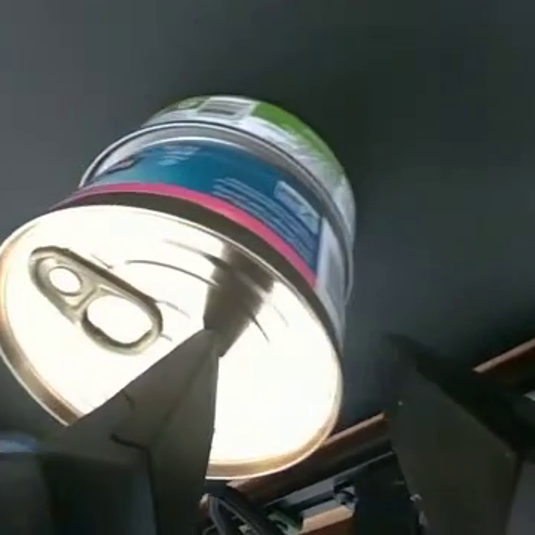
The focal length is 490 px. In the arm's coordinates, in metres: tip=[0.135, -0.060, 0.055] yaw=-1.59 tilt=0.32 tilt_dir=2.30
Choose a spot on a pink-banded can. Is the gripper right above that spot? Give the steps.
Pink-banded can: at (176, 321)
Going straight down, the gripper lands at: (300, 351)
Gap right in the image ≈ -0.029 m
Gap up in the image ≈ 0.003 m
Image right, in the arm's axes = (cos(yaw), sin(yaw)) = (cos(-1.59), sin(-1.59)) = (-0.019, -1.000)
Image up, in the arm's axes = (-sin(yaw), cos(yaw)) = (1.000, -0.019)
Move = gap right × image right + gap up × image up = -0.029 × (-0.019, -1.000) + 0.003 × (1.000, -0.019) = (0.004, 0.029) m
Target = tip + move = (0.135, -0.060) + (0.004, 0.029) = (0.139, -0.031) m
Distance to move = √(0.004² + 0.029²) = 0.029 m
Lined up (within 0.02 m)? 0.029 ≥ 0.02, so no
